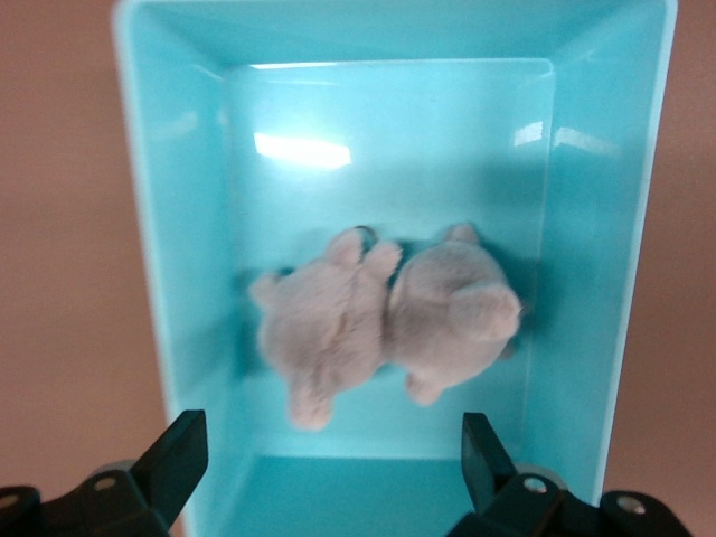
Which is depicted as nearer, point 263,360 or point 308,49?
point 308,49

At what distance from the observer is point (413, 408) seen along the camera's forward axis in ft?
1.13

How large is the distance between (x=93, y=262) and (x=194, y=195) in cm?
12.8

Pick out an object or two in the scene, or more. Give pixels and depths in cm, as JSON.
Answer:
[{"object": "plush toy", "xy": [380, 318], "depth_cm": 26.4}]

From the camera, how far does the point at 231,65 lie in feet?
0.93

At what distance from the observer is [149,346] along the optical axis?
1.106 feet

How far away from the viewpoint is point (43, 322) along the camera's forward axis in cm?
33.5

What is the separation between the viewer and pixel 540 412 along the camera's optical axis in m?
0.31

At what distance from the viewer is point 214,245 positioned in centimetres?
28.2

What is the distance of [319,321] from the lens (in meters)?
0.26

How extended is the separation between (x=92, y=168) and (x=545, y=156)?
315mm

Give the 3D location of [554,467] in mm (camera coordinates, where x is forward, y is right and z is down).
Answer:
(291, 131, 131)

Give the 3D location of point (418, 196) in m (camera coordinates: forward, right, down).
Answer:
(0.301, 0.040, -0.053)

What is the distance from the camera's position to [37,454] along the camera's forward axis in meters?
0.36

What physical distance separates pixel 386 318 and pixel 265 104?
0.534 feet

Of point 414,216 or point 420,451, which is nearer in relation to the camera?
point 414,216

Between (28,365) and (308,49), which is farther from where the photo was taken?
(28,365)

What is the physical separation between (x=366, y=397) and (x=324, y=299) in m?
0.12
